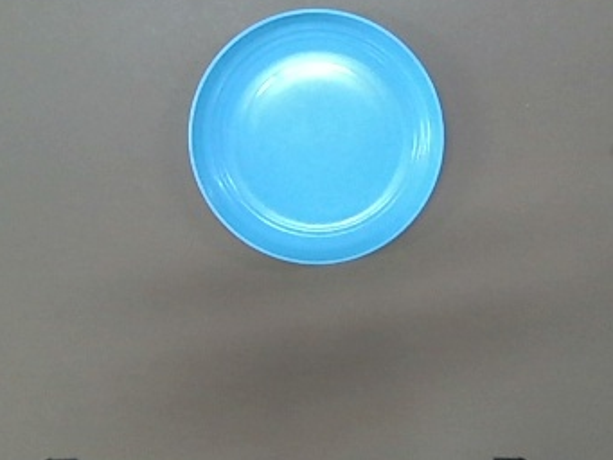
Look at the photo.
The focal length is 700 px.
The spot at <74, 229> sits 22.9 inches from the camera.
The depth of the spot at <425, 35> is 21.3 inches.
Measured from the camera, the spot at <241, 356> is 23.6 inches away.
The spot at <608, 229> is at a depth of 22.4 inches.
